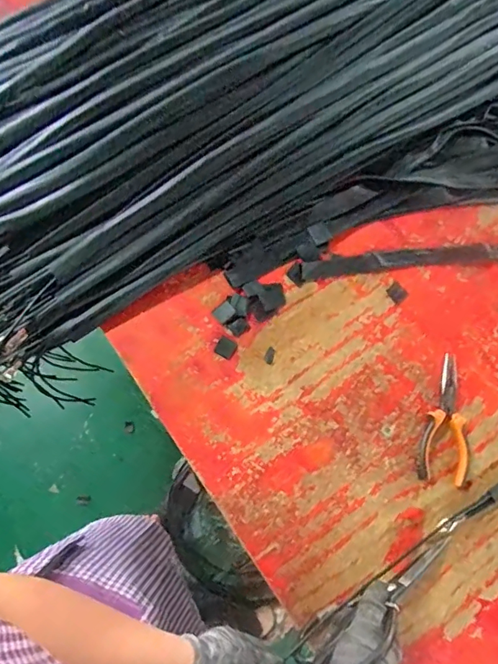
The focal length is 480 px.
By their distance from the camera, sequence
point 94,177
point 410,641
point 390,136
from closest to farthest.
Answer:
point 410,641 < point 94,177 < point 390,136

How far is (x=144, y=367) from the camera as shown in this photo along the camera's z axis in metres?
0.621

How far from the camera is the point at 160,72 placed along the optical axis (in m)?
0.720

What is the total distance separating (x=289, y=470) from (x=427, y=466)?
17.4 cm

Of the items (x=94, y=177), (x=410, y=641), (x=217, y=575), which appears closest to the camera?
(x=410, y=641)

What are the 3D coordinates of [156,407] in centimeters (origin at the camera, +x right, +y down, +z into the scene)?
(-12.0, 9.8, 61.2)

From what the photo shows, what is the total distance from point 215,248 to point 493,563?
0.524 meters

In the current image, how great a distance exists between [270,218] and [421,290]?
232mm

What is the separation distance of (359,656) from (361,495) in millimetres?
181

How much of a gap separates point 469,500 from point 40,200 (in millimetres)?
660

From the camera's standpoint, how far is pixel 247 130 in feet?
2.231

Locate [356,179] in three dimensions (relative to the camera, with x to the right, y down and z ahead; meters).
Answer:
(0.151, -0.215, 0.701)

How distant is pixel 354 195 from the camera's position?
27.38 inches

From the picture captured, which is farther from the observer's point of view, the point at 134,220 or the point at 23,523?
the point at 23,523

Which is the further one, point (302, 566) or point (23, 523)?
point (23, 523)

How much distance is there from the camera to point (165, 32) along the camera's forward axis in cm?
75.9

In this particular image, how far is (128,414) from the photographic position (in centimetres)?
135.4

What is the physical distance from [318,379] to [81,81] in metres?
0.547

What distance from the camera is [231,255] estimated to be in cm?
66.4

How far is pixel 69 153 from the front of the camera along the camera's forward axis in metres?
0.645

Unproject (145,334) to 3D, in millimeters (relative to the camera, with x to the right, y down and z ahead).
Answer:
(-137, 4, 633)

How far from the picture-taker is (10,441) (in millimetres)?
1346

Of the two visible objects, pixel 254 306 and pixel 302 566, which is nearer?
pixel 302 566
